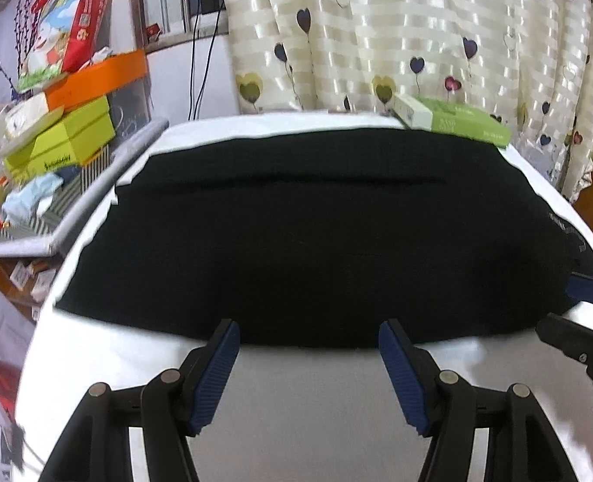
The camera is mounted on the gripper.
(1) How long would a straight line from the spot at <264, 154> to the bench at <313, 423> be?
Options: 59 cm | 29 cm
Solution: 29 cm
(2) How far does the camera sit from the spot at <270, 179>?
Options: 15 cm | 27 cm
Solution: 27 cm
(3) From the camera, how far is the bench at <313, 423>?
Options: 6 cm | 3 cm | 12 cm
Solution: 12 cm
